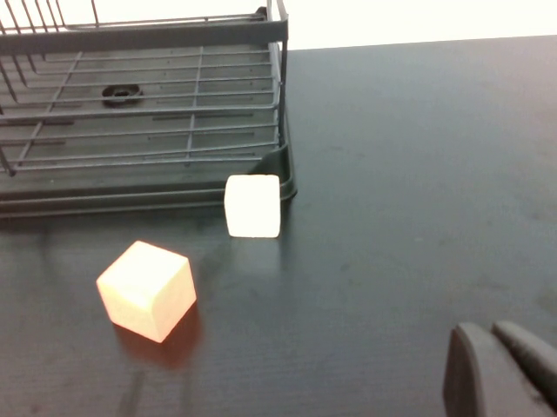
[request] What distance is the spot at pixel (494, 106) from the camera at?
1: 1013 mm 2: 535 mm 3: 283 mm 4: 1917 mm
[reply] 2
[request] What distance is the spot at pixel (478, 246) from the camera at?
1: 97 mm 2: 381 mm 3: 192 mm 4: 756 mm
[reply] 2
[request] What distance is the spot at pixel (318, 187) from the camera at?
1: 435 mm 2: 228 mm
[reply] 1
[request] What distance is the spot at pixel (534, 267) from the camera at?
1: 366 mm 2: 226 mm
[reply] 1
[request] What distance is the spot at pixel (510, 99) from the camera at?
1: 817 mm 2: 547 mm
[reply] 2
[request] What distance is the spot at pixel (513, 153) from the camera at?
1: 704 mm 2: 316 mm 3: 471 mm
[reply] 3
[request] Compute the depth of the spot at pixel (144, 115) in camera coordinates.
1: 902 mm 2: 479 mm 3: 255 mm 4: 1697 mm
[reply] 2
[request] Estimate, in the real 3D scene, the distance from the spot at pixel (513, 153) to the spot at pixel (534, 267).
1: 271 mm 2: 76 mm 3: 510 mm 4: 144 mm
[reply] 4
